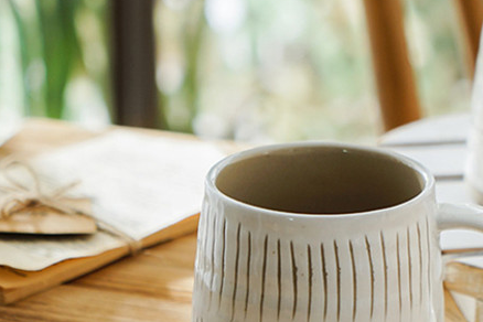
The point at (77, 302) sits 31 inches from the camera.
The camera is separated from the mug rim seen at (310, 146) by 27 inches.
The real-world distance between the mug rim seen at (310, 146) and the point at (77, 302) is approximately 7 inches.
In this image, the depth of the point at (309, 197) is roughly 27 inches.
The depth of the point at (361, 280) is 24 inches.
